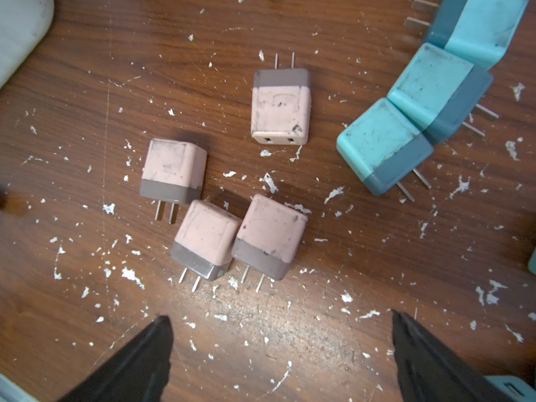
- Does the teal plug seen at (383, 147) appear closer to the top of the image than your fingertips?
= yes
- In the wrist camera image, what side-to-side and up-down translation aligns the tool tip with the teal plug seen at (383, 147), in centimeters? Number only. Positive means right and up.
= +6.9, +5.1
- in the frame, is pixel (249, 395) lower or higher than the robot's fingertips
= lower
